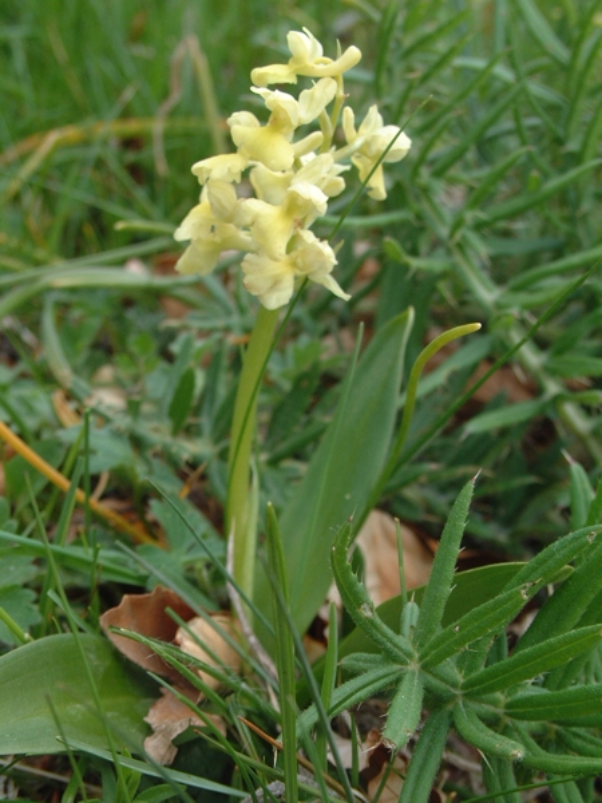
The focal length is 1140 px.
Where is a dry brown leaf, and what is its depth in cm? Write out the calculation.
Location: (147, 625)
Edge pixels: (145, 668), (155, 586)
Apparent size = √((155 − 145)² + (668 − 586)²) = 83 px
Actual size ≈ 1.9 cm
Depth = focal length × actual size / apparent size = 1140 × 1.9 / 83 = 26.1 cm
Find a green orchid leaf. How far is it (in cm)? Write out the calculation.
Location: (455, 604)
Edge pixels: (339, 645), (523, 565)
Apparent size = √((523 − 339)² + (645 − 565)²) = 201 px
Actual size ≈ 4.2 cm
Depth = focal length × actual size / apparent size = 1140 × 4.2 / 201 = 23.8 cm
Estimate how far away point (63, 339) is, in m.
0.36
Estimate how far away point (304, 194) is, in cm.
22.2
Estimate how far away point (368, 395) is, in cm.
28.0
